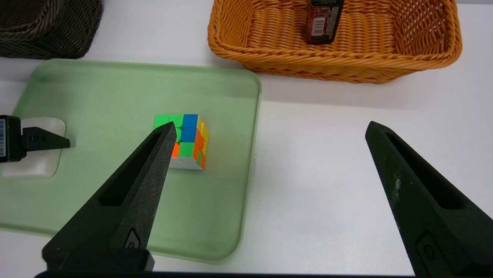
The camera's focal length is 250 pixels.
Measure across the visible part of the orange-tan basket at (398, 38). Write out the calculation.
Physical size ≈ 29.3 cm
Opposite edges: (208, 41), (461, 41)
Size in the image = 461 - 208 = 253 px
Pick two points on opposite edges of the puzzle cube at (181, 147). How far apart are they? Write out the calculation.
Physical size ≈ 7.0 cm
Opposite edges: (181, 114), (181, 168)
Size in the image = 168 - 114 = 54 px
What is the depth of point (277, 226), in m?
0.31
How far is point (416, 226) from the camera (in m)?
0.08
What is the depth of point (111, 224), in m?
0.07
